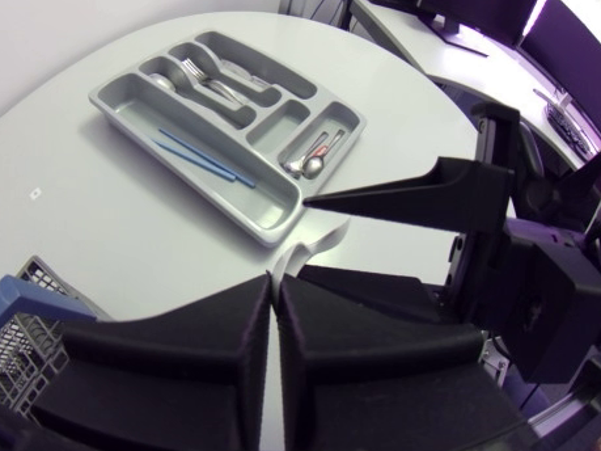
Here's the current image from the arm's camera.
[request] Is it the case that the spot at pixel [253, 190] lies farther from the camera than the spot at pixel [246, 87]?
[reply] no
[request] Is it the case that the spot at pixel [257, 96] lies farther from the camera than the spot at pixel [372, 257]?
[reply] yes
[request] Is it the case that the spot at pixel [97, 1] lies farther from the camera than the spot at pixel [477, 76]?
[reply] no
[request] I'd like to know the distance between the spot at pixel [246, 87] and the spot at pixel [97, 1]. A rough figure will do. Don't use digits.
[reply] forty-one centimetres
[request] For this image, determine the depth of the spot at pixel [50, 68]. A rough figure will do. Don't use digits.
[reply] thirty-nine centimetres
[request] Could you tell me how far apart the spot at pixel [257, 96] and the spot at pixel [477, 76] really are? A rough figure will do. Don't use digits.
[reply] eighty-five centimetres
